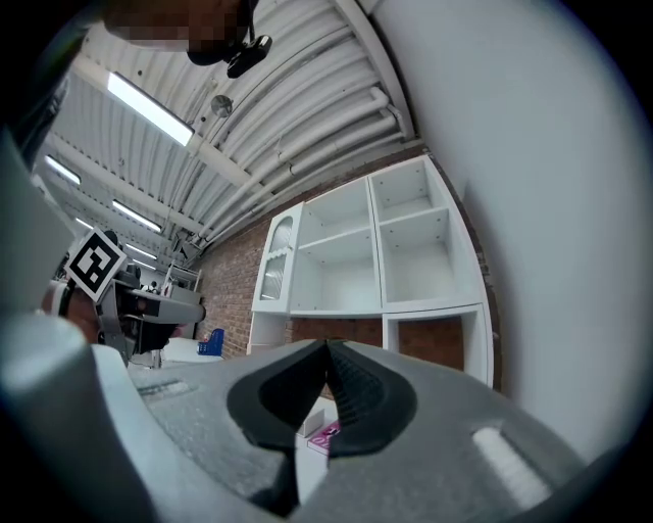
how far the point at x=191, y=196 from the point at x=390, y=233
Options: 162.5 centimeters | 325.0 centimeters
325.0 centimeters
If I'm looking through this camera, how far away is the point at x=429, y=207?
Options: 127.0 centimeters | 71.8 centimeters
71.8 centimeters
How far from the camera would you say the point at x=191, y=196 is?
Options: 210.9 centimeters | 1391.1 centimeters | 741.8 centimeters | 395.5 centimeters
210.9 centimeters
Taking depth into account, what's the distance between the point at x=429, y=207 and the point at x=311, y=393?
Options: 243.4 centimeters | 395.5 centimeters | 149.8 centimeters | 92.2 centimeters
92.2 centimeters
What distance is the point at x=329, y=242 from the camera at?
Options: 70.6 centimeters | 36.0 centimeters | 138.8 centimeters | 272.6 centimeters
70.6 centimeters
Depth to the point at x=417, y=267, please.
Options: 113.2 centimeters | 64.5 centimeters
64.5 centimeters
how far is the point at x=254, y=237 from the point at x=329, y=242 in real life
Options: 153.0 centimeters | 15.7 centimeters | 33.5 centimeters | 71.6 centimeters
153.0 centimeters
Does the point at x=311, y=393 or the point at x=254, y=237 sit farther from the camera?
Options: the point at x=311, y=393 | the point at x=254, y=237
the point at x=254, y=237
